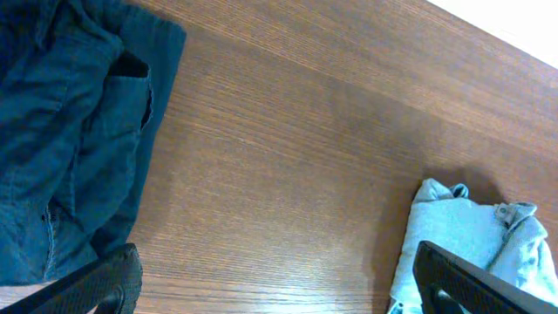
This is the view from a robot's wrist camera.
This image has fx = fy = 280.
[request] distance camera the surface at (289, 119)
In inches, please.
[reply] about 12.3in
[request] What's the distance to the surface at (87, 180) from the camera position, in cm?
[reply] about 20.0cm
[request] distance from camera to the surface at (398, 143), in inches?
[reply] about 14.0in
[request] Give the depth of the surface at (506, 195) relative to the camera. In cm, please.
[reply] about 41.2cm
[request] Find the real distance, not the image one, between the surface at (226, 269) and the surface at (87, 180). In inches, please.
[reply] about 6.1in
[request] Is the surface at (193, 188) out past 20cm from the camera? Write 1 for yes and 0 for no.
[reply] 1
